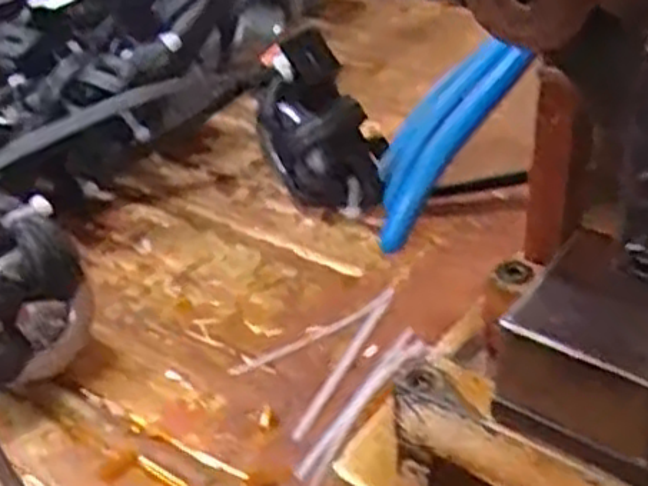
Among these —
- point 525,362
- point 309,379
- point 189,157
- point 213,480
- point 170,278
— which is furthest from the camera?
point 189,157

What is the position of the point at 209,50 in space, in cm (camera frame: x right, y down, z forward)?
(-7.7, -12.9, 60.3)

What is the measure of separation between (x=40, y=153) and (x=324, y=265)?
16.0 cm

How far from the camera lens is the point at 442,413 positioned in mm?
294

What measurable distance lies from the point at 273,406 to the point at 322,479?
0.156 ft

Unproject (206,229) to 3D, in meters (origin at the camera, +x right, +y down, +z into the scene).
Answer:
(-0.068, -0.008, 0.519)

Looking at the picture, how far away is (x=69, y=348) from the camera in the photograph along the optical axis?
0.42 metres

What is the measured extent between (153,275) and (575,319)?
28.2cm

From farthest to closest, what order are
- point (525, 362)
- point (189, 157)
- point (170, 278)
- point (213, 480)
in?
point (189, 157) > point (170, 278) > point (213, 480) > point (525, 362)

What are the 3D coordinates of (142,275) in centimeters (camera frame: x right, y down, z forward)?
(-9.9, 1.7, 49.0)

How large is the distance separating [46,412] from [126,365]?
4.4 centimetres

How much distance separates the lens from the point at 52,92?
1.720ft

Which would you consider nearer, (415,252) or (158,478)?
(158,478)

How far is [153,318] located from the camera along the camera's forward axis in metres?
0.46

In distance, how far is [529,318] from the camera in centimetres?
26.6

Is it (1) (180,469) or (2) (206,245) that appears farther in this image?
(2) (206,245)

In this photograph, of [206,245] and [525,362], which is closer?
[525,362]

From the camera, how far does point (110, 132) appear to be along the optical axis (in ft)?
1.57

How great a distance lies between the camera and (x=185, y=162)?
1.888 feet

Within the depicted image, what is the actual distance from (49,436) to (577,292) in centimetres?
25.1

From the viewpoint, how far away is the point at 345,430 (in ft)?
1.28

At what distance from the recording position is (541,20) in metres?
0.25
